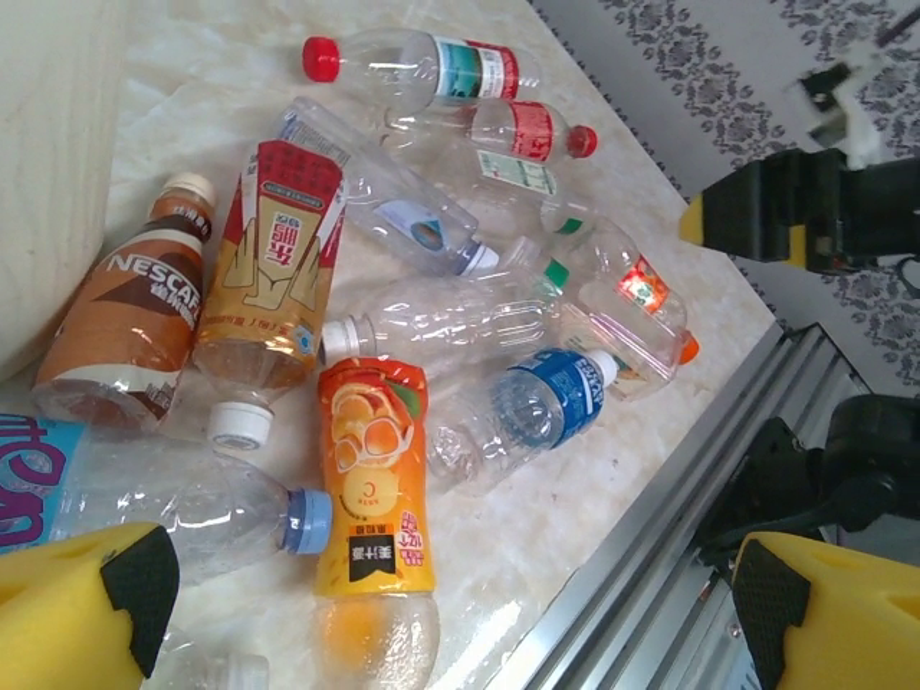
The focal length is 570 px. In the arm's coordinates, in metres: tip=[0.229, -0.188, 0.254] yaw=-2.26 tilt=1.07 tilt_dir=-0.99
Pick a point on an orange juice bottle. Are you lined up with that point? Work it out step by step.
Orange juice bottle: pixel (374, 489)
Where the gripper would land, going straight down: (221, 636)
Offset right in the image ≈ 0.051 m
Offset up in the image ≈ 0.067 m
Image right, in the arm's axes = (cos(yaw), sin(yaw)) = (cos(-2.26), sin(-2.26)) = (-0.636, -0.772)
Image up, in the arm's axes = (-sin(yaw), cos(yaw)) = (0.772, -0.636)
Move = offset right · image right + offset up · image up = 0.051 · (-0.636, -0.772) + 0.067 · (0.772, -0.636) = (0.019, -0.082) m
Target = tip + move = (0.229, -0.188) + (0.019, -0.082) = (0.248, -0.270) m
Length of the move = √(0.019² + (-0.082)²) = 0.084 m
Lined up (within 0.02 m)? 0.084 ≥ 0.02, so no
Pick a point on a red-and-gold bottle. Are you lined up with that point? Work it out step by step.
Red-and-gold bottle: pixel (273, 273)
Where the gripper would land, going straight down: (221, 636)
Offset right in the image ≈ -0.019 m (as if seen from straight overhead; perspective puts the point's pixel right of the landing spot)
Offset up in the image ≈ 0.170 m
Image right, in the arm's axes = (cos(yaw), sin(yaw)) = (cos(-2.26), sin(-2.26)) = (-0.636, -0.772)
Image up, in the arm's axes = (-sin(yaw), cos(yaw)) = (0.772, -0.636)
Move = offset right · image right + offset up · image up = -0.019 · (-0.636, -0.772) + 0.170 · (0.772, -0.636) = (0.143, -0.093) m
Target = tip + move = (0.229, -0.188) + (0.143, -0.093) = (0.372, -0.281) m
Length of the move = √(0.143² + (-0.093)²) = 0.171 m
Lined up (within 0.02 m)? 0.171 ≥ 0.02, so no
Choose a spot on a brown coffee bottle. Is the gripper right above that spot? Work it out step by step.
Brown coffee bottle: pixel (137, 316)
Where the gripper would land, going straight down: (221, 636)
Offset right in the image ≈ -0.074 m
Offset up in the image ≈ 0.127 m
Image right, in the arm's axes = (cos(yaw), sin(yaw)) = (cos(-2.26), sin(-2.26)) = (-0.636, -0.772)
Image up, in the arm's axes = (-sin(yaw), cos(yaw)) = (0.772, -0.636)
Move = offset right · image right + offset up · image up = -0.074 · (-0.636, -0.772) + 0.127 · (0.772, -0.636) = (0.145, -0.024) m
Target = tip + move = (0.229, -0.188) + (0.145, -0.024) = (0.374, -0.212) m
Length of the move = √(0.145² + (-0.024)²) = 0.147 m
Lined up (within 0.02 m)? 0.147 ≥ 0.02, so no
